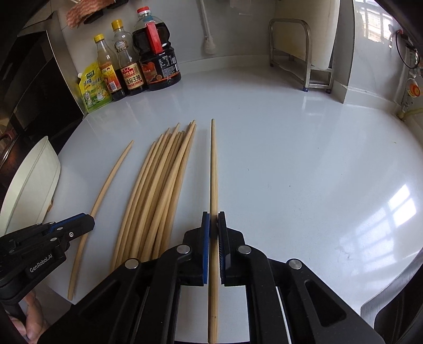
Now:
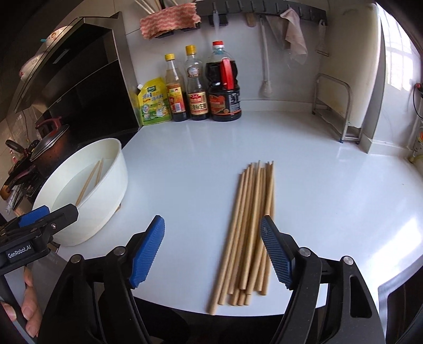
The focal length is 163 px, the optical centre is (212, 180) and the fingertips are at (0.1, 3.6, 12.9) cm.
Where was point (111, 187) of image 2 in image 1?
[35, 187]
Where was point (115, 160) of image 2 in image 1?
[39, 158]
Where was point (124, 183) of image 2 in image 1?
[53, 179]
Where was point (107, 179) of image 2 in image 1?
[31, 180]
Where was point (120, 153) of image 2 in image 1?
[46, 149]
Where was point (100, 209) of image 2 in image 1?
[31, 211]
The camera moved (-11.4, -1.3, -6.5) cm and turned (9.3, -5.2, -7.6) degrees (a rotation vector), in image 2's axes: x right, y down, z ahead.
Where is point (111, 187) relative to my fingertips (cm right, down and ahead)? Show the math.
In image 1: (35, 187)
Lens distortion: too large to triangulate
Depth by eye ≈ 23.9 cm
Right of the camera ≈ -17.2 cm
Down from the camera ≈ 1.1 cm
Offset = (right, down, depth) - fingertips = (-17.2, 1.1, 23.9) - (0.1, 3.6, 12.9) = (-17.3, -2.5, 11.0) cm
Between the fingers? no
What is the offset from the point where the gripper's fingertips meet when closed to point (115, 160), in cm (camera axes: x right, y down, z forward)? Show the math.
In image 1: (39, 158)
Lens distortion: too large to triangulate
Depth by eye ≈ 25.0 cm
Right of the camera ≈ -17.2 cm
Down from the camera ≈ -3.6 cm
Offset = (right, down, depth) - fingertips = (-17.2, -3.6, 25.0) - (0.1, 3.6, 12.9) = (-17.3, -7.2, 12.1) cm
Between the fingers? no
